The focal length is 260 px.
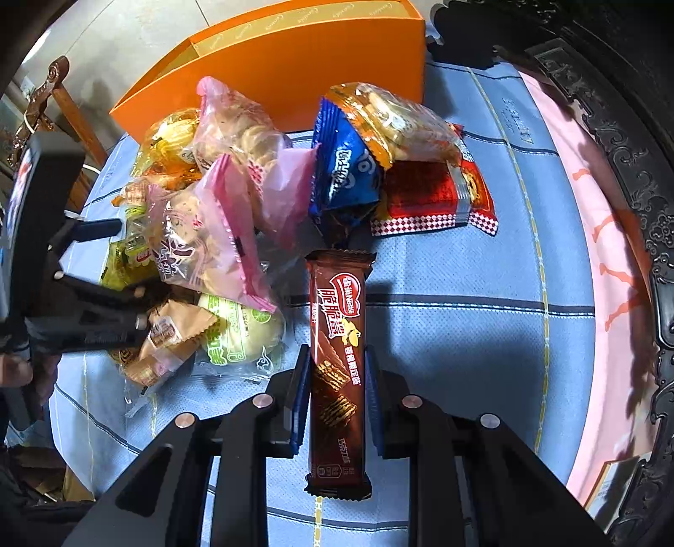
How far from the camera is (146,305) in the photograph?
0.129 meters

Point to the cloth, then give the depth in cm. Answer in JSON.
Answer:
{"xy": [464, 295], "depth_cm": 16.0}

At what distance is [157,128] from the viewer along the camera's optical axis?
0.140 metres

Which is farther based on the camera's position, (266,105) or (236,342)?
(266,105)

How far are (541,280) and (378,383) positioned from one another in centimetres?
15.8

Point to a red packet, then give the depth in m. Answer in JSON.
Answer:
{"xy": [430, 198], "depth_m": 0.159}

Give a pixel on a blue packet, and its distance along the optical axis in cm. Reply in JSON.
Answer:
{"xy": [346, 173], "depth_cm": 13.0}

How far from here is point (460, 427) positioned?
0.216ft

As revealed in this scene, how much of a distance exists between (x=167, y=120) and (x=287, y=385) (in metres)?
0.211

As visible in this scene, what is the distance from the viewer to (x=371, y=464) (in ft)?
0.451

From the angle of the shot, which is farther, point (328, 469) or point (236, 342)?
point (236, 342)

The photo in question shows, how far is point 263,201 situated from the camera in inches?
4.67

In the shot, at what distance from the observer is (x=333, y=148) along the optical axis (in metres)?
0.128

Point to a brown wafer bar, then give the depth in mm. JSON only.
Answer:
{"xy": [337, 358], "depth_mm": 105}

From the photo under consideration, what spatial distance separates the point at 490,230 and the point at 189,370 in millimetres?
254

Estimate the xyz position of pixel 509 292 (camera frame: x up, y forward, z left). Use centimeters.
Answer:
(-0.5, 15.4, -11.9)

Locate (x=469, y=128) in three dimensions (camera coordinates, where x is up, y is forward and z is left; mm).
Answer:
(158, 201, -130)

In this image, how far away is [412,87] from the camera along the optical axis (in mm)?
162

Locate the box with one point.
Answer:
(295, 63)

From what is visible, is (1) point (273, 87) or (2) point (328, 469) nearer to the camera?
(2) point (328, 469)

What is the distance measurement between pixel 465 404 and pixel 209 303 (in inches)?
6.63

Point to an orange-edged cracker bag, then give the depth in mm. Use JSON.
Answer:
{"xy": [392, 122], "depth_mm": 112}

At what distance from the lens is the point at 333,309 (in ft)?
0.360
